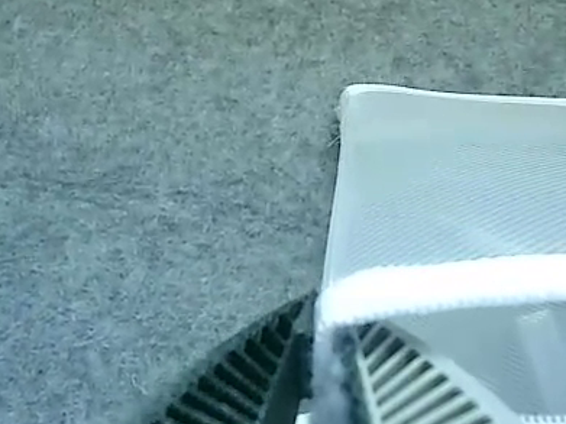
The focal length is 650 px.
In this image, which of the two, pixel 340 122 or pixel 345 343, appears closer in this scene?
pixel 345 343

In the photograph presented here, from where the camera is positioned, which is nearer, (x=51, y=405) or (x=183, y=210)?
(x=51, y=405)

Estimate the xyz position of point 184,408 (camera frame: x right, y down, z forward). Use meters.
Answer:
(-0.014, 0.029, 0.097)

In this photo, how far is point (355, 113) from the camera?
0.30 metres

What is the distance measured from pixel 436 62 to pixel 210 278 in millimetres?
148

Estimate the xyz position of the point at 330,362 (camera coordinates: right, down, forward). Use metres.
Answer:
(0.009, 0.028, 0.123)

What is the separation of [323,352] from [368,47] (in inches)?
8.86

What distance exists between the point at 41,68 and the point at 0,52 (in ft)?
0.07

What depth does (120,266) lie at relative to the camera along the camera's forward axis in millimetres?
292

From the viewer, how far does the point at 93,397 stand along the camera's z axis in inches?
10.81

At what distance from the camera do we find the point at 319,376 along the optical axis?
12.3 cm

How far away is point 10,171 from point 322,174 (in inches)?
5.58

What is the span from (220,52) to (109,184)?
0.08m

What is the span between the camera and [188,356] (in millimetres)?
276

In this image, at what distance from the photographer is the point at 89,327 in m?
0.28

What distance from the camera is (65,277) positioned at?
0.959 feet

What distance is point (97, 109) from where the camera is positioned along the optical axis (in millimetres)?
318

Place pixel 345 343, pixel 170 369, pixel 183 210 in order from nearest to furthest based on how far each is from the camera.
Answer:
1. pixel 345 343
2. pixel 170 369
3. pixel 183 210

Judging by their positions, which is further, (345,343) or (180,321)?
(180,321)

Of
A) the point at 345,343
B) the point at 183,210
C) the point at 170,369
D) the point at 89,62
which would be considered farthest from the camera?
the point at 89,62

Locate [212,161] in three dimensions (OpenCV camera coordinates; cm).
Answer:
(-3.2, -2.3, 30.5)

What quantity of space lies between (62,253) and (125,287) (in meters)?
0.03

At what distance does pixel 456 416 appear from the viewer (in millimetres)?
93
